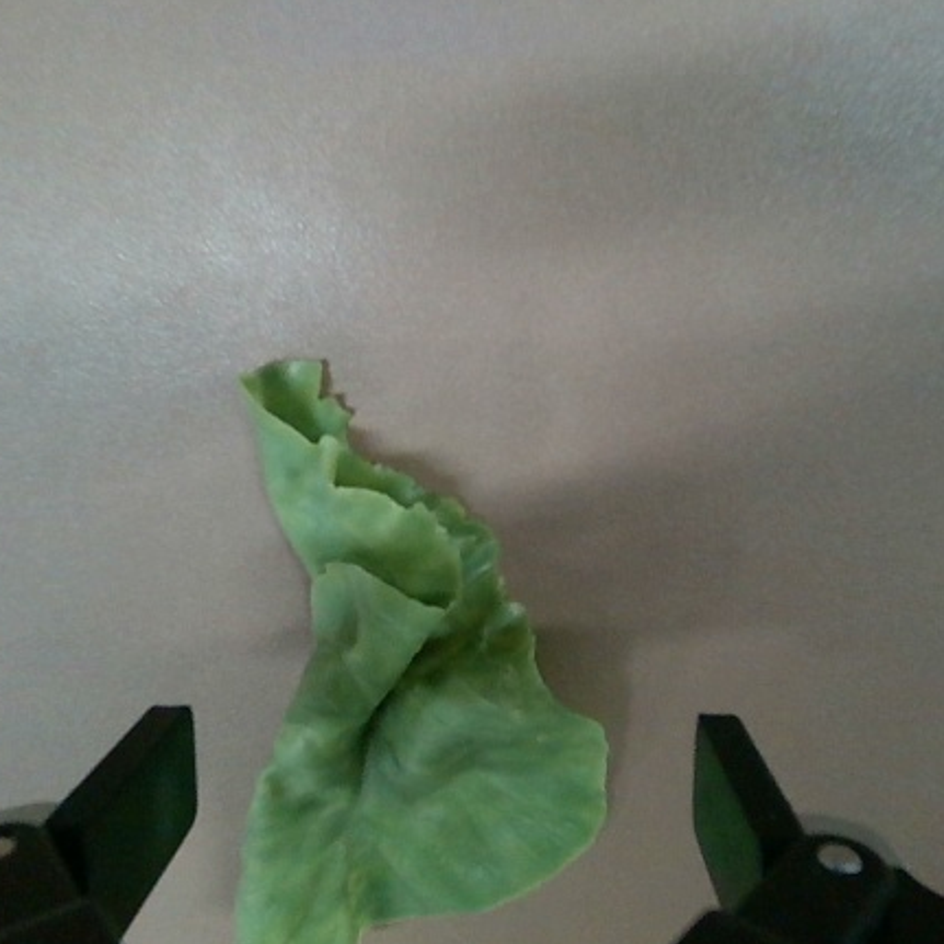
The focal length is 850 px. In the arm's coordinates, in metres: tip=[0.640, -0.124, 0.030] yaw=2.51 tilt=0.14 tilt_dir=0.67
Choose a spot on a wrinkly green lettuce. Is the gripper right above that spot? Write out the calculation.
Wrinkly green lettuce: pixel (432, 785)
Going straight down, the gripper lands at: (451, 722)
Offset right in the picture ≈ -0.005 m
Offset up in the picture ≈ -0.021 m
Picture right, in the arm's axes = (cos(yaw), sin(yaw)) = (cos(2.51), sin(2.51)) = (-0.807, 0.590)
Picture up, in the arm's axes = (-sin(yaw), cos(yaw)) = (-0.590, -0.807)
Move = offset right × picture right + offset up × picture up = -0.005 × (-0.807, 0.590) + (-0.021) × (-0.590, -0.807) = (0.016, 0.014) m
Goal = tip + move = (0.640, -0.124) + (0.016, 0.014) = (0.656, -0.110) m
Length of the move = √(0.016² + 0.014²) = 0.021 m
Lined up (within 0.02 m)? 0.021 ≥ 0.02, so no
